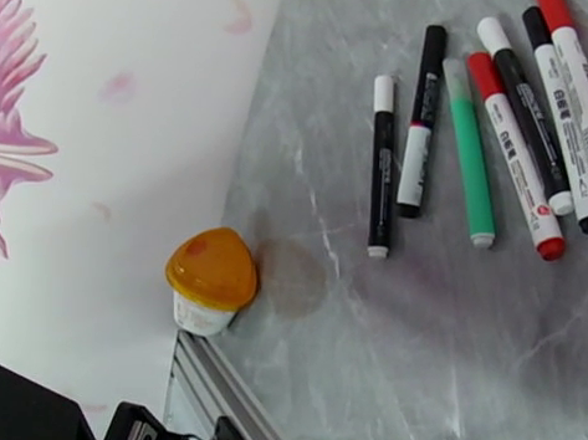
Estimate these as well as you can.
width (the small orange-lidded jar) (mm): 88
the cap at [481, 66] depth (from camera) (mm): 303
